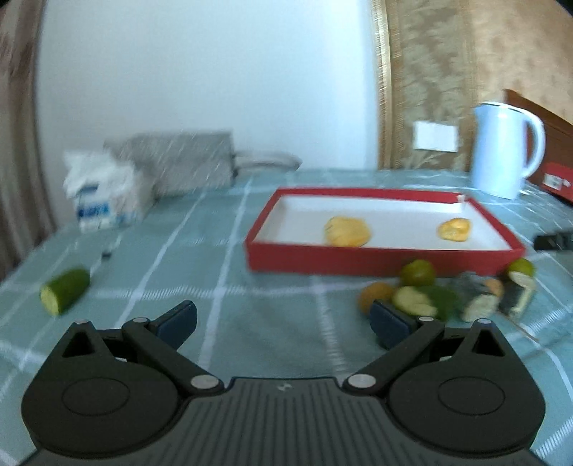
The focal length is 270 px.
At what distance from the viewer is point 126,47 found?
0.60 metres

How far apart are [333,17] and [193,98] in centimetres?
52.4

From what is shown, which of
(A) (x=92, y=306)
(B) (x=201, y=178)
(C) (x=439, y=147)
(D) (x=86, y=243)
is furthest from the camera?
(C) (x=439, y=147)

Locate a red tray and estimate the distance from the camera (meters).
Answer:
(376,264), 0.248 meters

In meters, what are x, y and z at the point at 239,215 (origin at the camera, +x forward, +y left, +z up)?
(0.412, 0.069, 0.037)

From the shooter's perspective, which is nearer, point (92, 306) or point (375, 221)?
point (92, 306)

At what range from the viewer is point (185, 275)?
265 millimetres

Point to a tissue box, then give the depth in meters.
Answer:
[104, 197], 0.376 meters

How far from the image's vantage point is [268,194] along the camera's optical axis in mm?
499

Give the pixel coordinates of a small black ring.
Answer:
[105,253]

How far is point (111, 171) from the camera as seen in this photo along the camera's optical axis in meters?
0.38

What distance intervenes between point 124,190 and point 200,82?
511mm

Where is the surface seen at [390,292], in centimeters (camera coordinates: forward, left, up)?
(19.6, -8.3, -4.2)

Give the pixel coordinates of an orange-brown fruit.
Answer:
[376, 294]

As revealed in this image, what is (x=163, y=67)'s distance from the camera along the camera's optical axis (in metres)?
0.66

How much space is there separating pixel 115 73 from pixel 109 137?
0.23 m

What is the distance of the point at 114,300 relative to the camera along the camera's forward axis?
0.744 ft

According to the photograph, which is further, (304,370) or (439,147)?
(439,147)

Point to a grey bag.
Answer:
[186, 161]

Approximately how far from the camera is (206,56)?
0.66 metres

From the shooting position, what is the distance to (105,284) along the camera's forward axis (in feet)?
0.81

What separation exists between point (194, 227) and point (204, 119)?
0.53 meters
